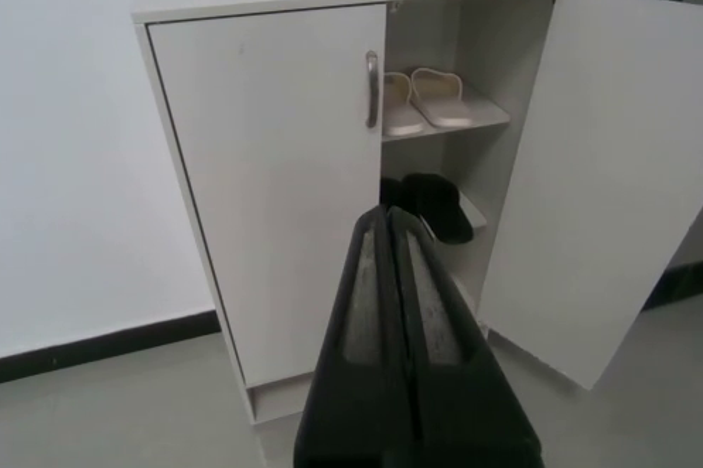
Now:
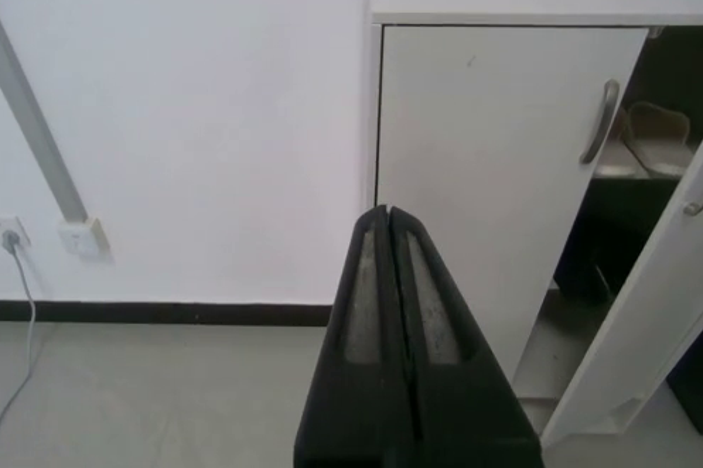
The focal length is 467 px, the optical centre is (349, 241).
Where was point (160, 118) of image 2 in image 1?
out of view
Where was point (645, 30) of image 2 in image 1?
[384, 5]
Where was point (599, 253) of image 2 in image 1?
[423, 208]
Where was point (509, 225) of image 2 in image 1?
[323, 196]
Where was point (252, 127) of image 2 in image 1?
[62, 149]
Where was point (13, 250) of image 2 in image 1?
out of view
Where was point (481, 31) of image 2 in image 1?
[237, 21]
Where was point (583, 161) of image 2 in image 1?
[369, 126]
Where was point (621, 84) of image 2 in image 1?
[379, 54]
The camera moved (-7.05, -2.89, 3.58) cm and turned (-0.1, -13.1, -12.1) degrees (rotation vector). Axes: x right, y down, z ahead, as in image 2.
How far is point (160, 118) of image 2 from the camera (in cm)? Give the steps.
Match in image 1: out of view, so can't triangulate
Depth by eye ≈ 71.8 cm
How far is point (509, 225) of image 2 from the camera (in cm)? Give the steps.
Match in image 1: (323, 196)
Lens distortion: small
With the camera's turn undone = (323, 196) rotated by (0.1, 13.1, 12.1) degrees = (440, 201)
Shift in x = 440 - 509 = -69 px
Pixels from centre = 440 - 349 = 91 px
Depth = (focal length · move right - pixels from centre · move ahead) / shift = (467 · (-7.05) - 91 · 3.58) / (-69) = (-3292.35 - 325.78) / (-69) = -3618.13 / (-69) = 52.4 cm
